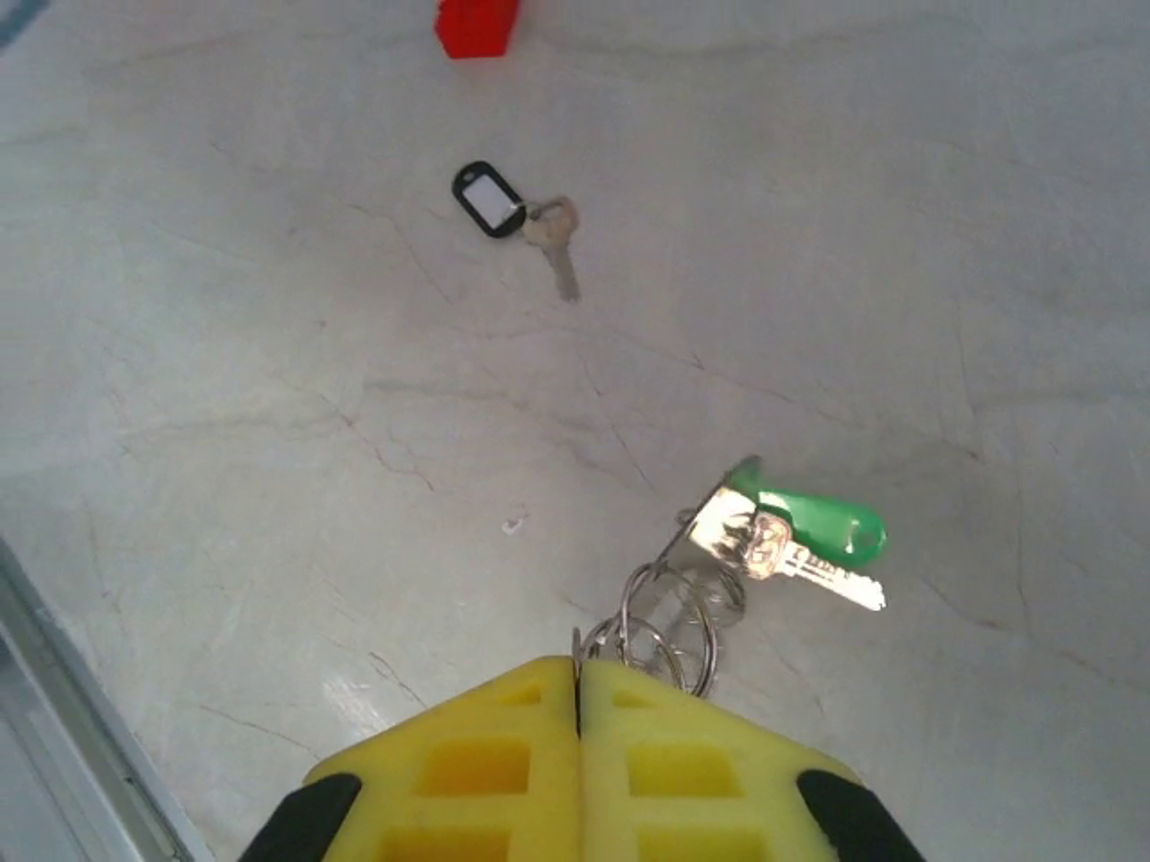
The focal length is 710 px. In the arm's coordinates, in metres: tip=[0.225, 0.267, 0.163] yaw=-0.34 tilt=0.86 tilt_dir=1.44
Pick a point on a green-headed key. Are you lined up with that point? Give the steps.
Green-headed key: at (811, 530)
Where the gripper would land if it went straight down: (687, 707)
Error right in the picture ≈ 0.043 m
Error up in the picture ≈ 0.051 m
Picture right, in the arm's axes = (cos(yaw), sin(yaw)) = (cos(-0.34), sin(-0.34)) = (0.943, -0.333)
Picture up, in the arm's axes = (-sin(yaw), cos(yaw)) = (0.333, 0.943)
Move = error right · picture right + error up · picture up = 0.043 · (0.943, -0.333) + 0.051 · (0.333, 0.943) = (0.058, 0.034) m
Goal = tip + move = (0.225, 0.267) + (0.058, 0.034) = (0.283, 0.301) m
Length of the move = √(0.058² + 0.034²) = 0.067 m
Lined up (within 0.02 m)? 0.067 ≥ 0.02, so no
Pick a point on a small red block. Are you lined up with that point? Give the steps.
Small red block: at (475, 27)
Where the gripper would land if it went straight down: (687, 707)
Error right in the picture ≈ -0.078 m
Error up in the picture ≈ 0.305 m
Picture right, in the arm's axes = (cos(yaw), sin(yaw)) = (cos(-0.34), sin(-0.34)) = (0.943, -0.333)
Picture up, in the arm's axes = (-sin(yaw), cos(yaw)) = (0.333, 0.943)
Move = error right · picture right + error up · picture up = -0.078 · (0.943, -0.333) + 0.305 · (0.333, 0.943) = (0.028, 0.314) m
Goal = tip + move = (0.225, 0.267) + (0.028, 0.314) = (0.253, 0.581) m
Length of the move = √(0.028² + 0.314²) = 0.315 m
Lined up (within 0.02 m)? 0.315 ≥ 0.02, so no
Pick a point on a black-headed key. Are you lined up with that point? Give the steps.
Black-headed key: at (514, 203)
Where the gripper would land if it went straight down: (687, 707)
Error right in the picture ≈ -0.060 m
Error up in the picture ≈ 0.207 m
Picture right, in the arm's axes = (cos(yaw), sin(yaw)) = (cos(-0.34), sin(-0.34)) = (0.943, -0.333)
Picture up, in the arm's axes = (-sin(yaw), cos(yaw)) = (0.333, 0.943)
Move = error right · picture right + error up · picture up = -0.060 · (0.943, -0.333) + 0.207 · (0.333, 0.943) = (0.012, 0.215) m
Goal = tip + move = (0.225, 0.267) + (0.012, 0.215) = (0.237, 0.482) m
Length of the move = √(0.012² + 0.215²) = 0.215 m
Lined up (within 0.02 m)? 0.215 ≥ 0.02, so no
